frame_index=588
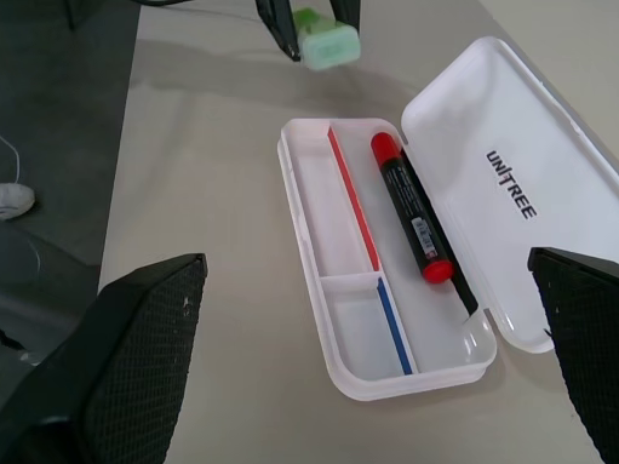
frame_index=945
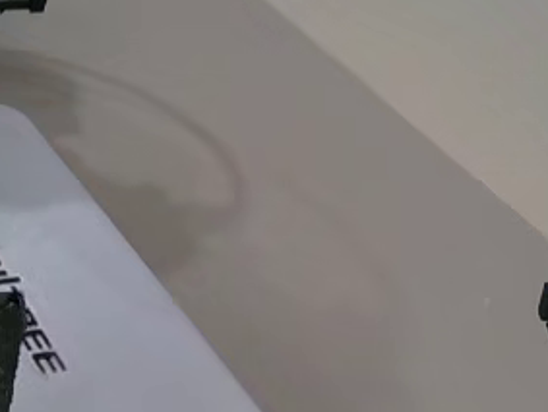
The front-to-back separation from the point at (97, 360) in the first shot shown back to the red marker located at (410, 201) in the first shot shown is 9.2 inches.
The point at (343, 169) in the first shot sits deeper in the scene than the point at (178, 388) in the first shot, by 9.1 inches.
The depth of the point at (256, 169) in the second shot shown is 12.4 inches.
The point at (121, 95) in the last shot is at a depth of 13.1 inches.
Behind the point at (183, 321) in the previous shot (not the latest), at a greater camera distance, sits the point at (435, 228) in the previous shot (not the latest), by 7.7 inches.
